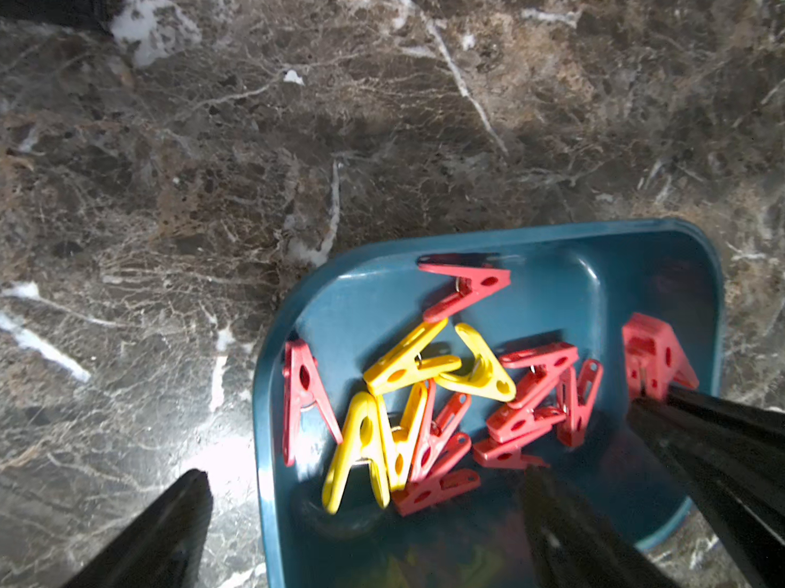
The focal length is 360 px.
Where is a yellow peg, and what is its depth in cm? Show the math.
Location: (396, 371)
Edge pixels: (402, 340), (417, 381)
Size in pixels = √((417 − 402)² + (381 − 340)²) = 44 px
True size ≈ 2.3 cm
Depth = focal length × true size ÷ size in pixels = 360 × 2.3 ÷ 44 = 18.8 cm
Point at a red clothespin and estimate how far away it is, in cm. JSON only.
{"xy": [304, 387], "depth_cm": 17.4}
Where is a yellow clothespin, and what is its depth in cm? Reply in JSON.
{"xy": [489, 383], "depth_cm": 20.8}
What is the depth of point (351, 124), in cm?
18.2
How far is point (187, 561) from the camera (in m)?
0.084
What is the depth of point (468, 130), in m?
0.205
